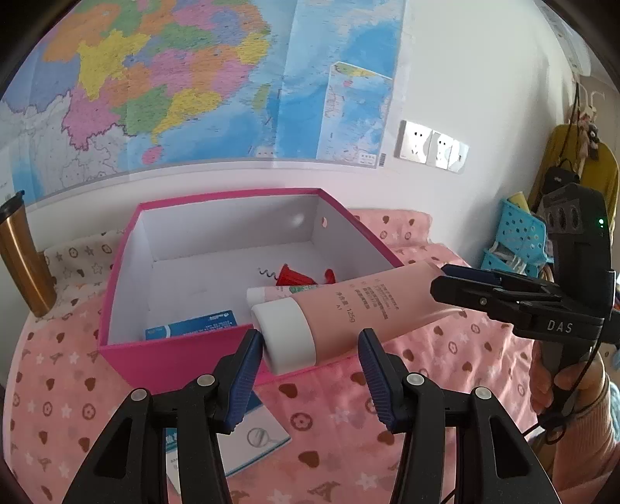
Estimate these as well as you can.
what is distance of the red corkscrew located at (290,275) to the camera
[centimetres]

31.7 centimetres

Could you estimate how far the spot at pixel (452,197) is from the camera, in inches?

21.7 inches

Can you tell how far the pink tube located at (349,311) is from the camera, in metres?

0.129 metres

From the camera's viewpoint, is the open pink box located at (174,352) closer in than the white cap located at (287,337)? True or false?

False

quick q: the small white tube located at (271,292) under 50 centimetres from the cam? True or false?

True

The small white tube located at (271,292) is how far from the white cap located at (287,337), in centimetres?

16.8 centimetres

